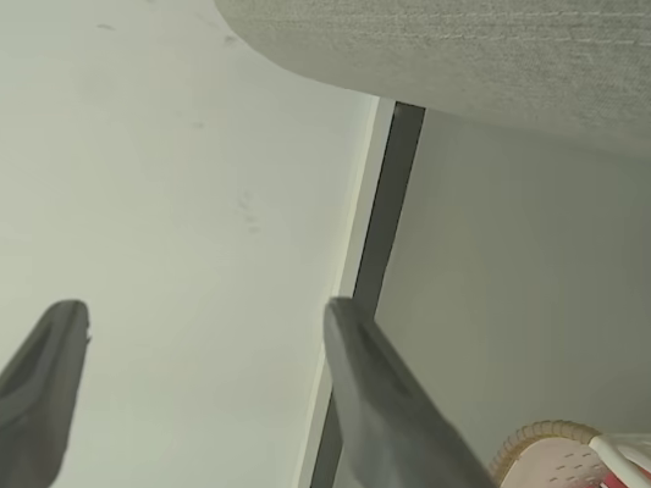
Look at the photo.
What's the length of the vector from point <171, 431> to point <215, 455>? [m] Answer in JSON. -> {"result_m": 0.085}
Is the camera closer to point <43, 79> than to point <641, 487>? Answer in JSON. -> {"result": false}
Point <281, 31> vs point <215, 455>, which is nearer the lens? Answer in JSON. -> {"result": "point <281, 31>"}
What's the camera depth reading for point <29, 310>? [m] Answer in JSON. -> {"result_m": 0.633}
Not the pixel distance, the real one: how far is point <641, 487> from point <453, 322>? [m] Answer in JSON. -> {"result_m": 0.373}
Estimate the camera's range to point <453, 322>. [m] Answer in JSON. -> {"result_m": 0.700}
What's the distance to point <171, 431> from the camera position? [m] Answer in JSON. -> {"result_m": 0.769}
